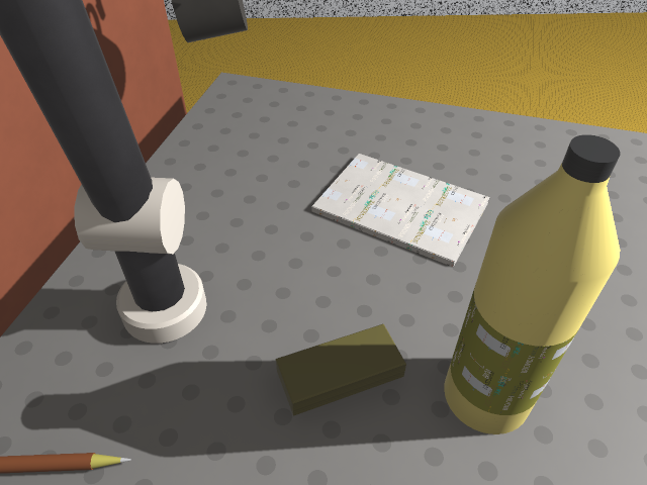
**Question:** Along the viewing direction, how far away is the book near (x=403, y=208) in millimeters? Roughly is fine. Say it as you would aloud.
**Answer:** seven hundred forty-eight millimetres

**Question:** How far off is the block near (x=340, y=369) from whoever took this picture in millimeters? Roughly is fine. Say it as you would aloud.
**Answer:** five hundred forty-nine millimetres

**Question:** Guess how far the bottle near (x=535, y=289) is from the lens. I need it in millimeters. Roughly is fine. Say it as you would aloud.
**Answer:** three hundred seventy-nine millimetres

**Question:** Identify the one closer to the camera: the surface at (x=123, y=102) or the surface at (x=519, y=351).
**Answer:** the surface at (x=519, y=351)

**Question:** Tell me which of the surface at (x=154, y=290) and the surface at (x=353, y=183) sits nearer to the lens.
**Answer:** the surface at (x=154, y=290)

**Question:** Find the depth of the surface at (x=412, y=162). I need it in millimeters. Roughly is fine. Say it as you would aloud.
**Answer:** eight hundred forty millimetres

